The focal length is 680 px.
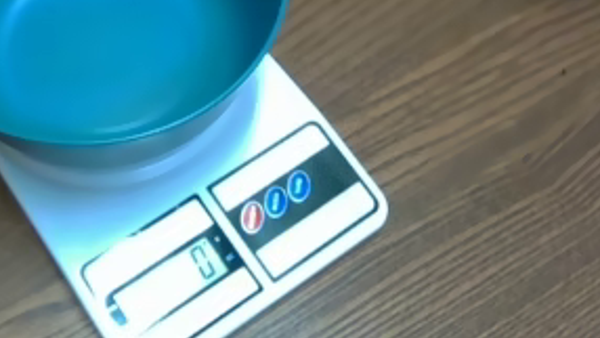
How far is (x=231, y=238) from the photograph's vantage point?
32.8 cm

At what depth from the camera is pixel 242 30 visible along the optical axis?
12.94 inches

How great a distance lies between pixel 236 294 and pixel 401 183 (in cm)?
11.2

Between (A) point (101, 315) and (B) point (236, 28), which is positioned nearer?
(A) point (101, 315)

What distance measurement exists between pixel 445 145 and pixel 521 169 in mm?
40

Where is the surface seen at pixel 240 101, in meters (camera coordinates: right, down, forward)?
(-0.032, -0.035, 0.353)

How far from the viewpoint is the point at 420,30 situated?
0.42 metres

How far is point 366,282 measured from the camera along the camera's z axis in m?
0.35

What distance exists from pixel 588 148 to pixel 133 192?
24.8 cm

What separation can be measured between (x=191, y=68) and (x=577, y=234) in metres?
0.21

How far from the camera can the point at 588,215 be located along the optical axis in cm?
38.8

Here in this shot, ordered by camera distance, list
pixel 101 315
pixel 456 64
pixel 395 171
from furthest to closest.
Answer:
pixel 456 64 > pixel 395 171 > pixel 101 315

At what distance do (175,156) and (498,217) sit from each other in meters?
0.17

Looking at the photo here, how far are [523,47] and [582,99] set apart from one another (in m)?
0.04

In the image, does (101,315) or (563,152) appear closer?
(101,315)

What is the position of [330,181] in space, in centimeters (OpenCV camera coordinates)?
(1.3, 0.6, 35.0)

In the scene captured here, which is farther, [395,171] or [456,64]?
[456,64]

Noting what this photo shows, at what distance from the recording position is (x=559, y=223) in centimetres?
38.3

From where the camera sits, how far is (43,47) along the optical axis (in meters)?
0.33

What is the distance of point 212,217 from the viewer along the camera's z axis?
1.078ft

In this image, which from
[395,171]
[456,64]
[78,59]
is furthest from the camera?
[456,64]

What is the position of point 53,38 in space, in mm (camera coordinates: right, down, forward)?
(-125, -67, 330)

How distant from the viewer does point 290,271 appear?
33.1cm
